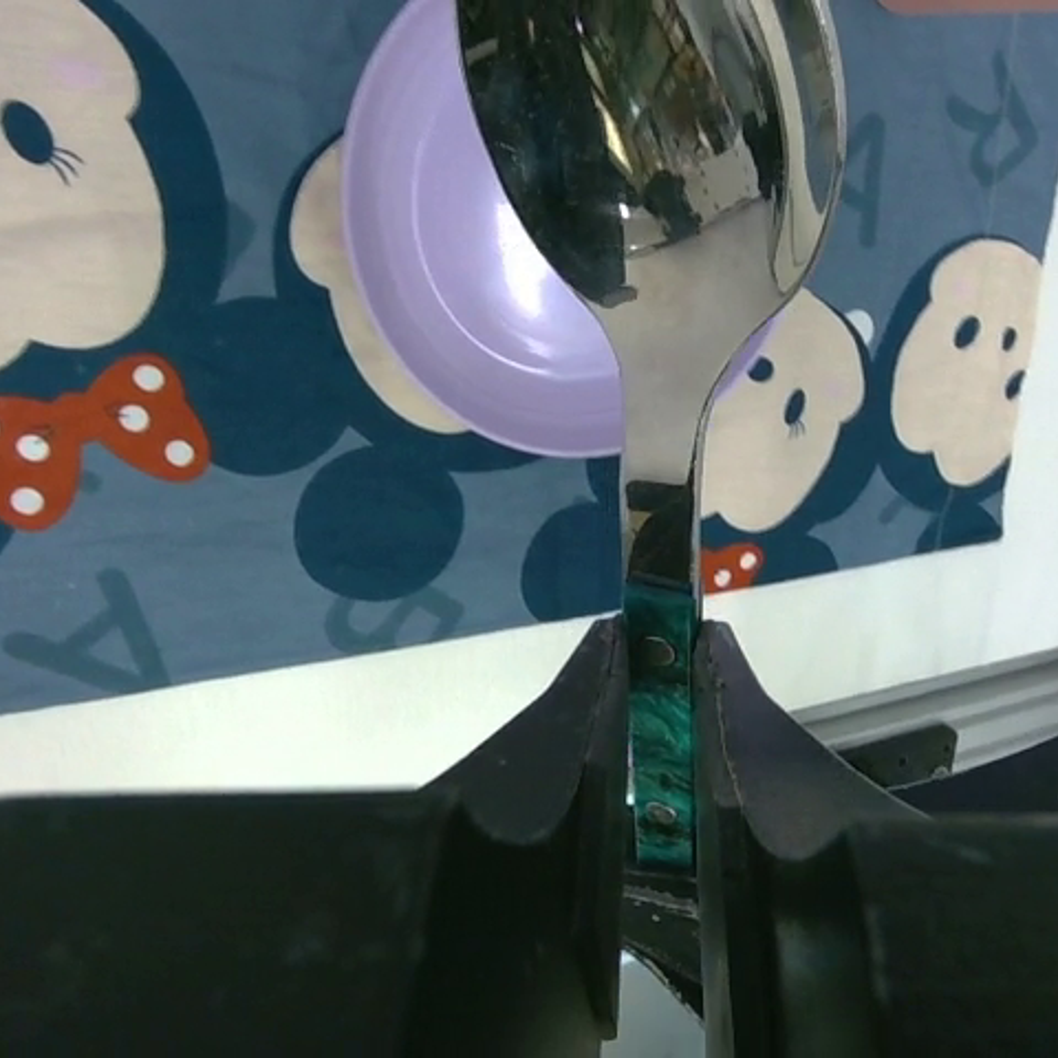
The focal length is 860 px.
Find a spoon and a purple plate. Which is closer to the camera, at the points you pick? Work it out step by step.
Spoon: at (666, 144), depth ≈ 11.1 cm
Purple plate: at (483, 325), depth ≈ 36.2 cm
Comparison: 11.1 < 36.2
Answer: spoon
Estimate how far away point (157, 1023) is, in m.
0.029
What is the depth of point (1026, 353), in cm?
51.0
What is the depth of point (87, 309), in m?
0.303
